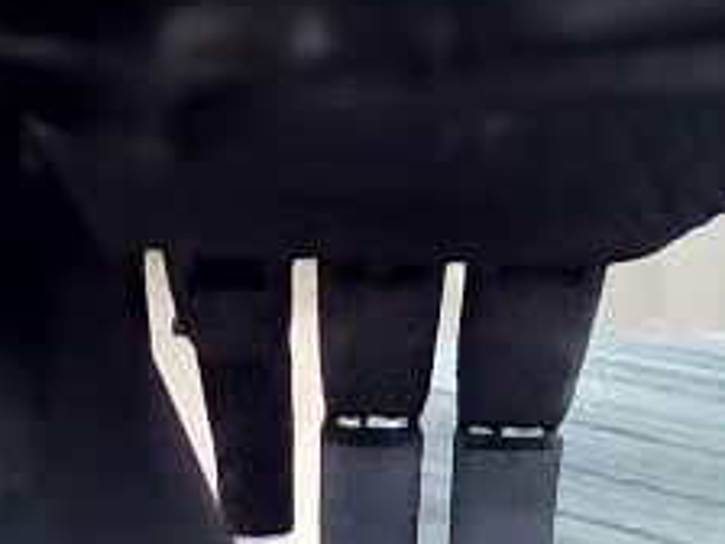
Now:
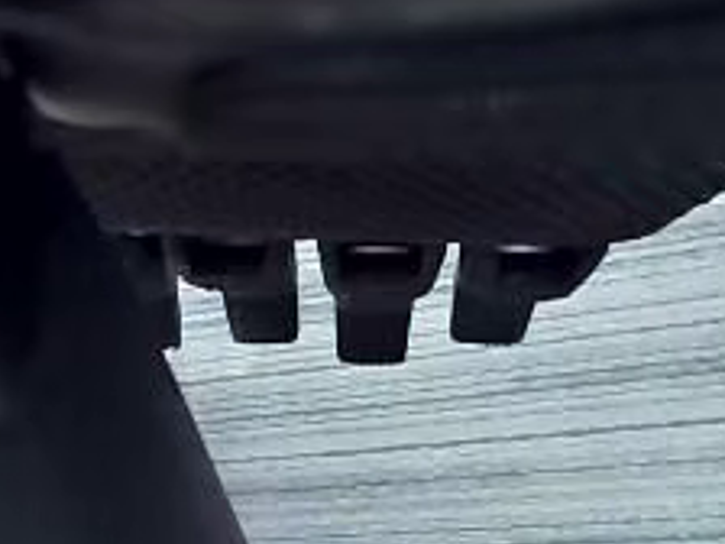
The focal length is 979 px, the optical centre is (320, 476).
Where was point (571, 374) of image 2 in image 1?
out of view
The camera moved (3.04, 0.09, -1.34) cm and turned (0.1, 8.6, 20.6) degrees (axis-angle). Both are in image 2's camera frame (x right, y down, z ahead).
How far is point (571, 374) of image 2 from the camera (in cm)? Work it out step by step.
In image 1: out of view, so can't triangulate
Depth by eye ≈ 63.8 cm
